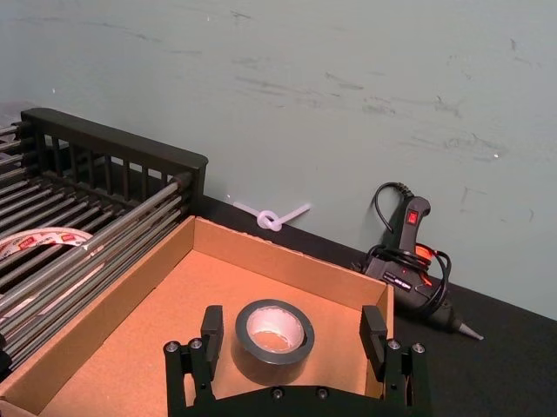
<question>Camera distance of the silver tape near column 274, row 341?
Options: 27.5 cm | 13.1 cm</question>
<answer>27.5 cm</answer>
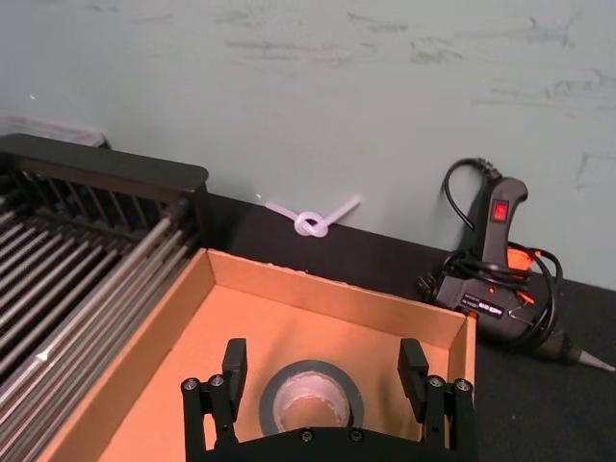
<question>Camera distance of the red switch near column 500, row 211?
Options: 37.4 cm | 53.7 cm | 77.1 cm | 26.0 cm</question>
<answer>26.0 cm</answer>
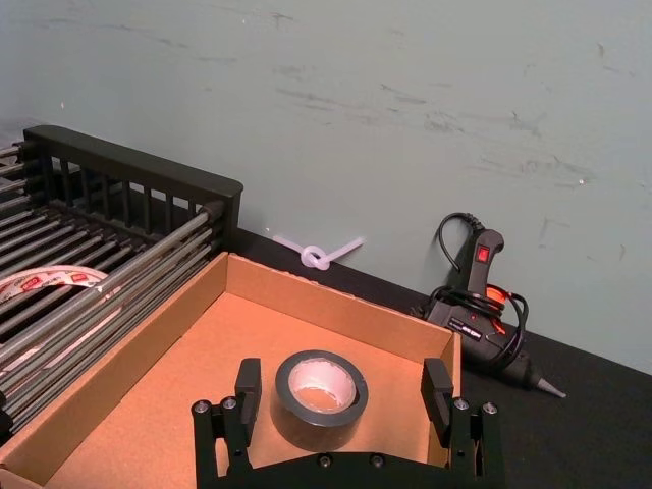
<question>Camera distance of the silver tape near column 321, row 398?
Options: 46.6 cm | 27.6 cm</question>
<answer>27.6 cm</answer>
